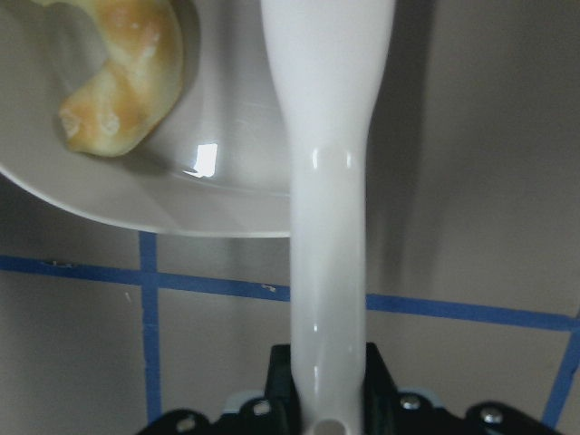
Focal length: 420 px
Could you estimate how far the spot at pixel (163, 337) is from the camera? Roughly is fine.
26 cm

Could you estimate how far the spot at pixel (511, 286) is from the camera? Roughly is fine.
22 cm

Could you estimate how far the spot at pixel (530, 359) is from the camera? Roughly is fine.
24 cm

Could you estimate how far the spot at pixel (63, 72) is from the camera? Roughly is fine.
20 cm

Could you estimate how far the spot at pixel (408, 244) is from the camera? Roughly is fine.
22 cm

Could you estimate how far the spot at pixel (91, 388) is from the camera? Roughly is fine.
27 cm

